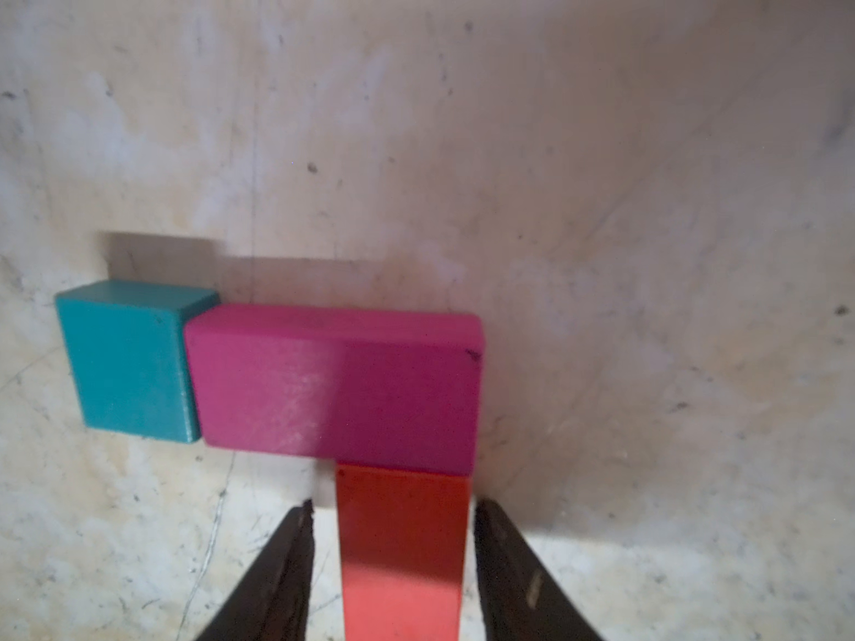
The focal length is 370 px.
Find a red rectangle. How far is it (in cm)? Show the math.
Position in the image: (399, 560)
Edge pixels: (341, 562), (463, 562)
Span in pixels = 463 - 341 = 122 px
Physical span ≈ 2.9 cm
Depth = focal length · physical span / span in pixels = 370 · 2.9 / 122 = 8.8 cm
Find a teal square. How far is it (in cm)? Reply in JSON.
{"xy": [132, 362], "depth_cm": 8.1}
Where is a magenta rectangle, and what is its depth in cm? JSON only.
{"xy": [338, 389], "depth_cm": 7.6}
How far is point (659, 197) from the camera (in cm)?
7.0
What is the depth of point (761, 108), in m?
0.064
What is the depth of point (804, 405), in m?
0.077
